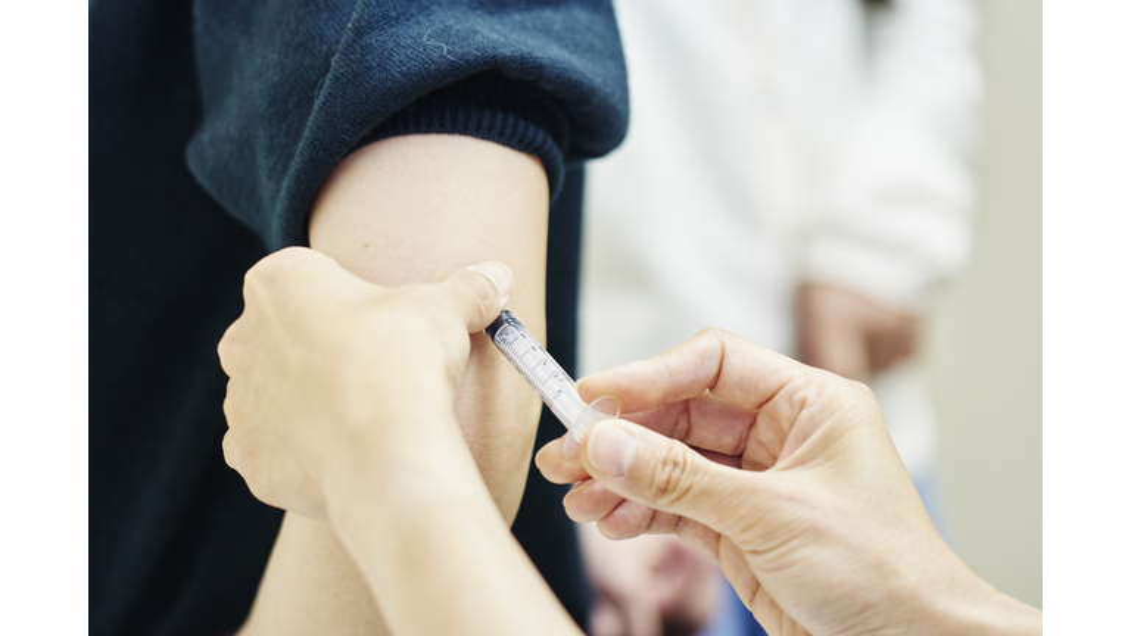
Would a ruler show the clear plastic syringe near (548, 377) as wider than 3 cm? no
In this picture, how far from the camera is the clear plastic syringe near (548, 377)? (Unit: cm) Digits only. 28.3
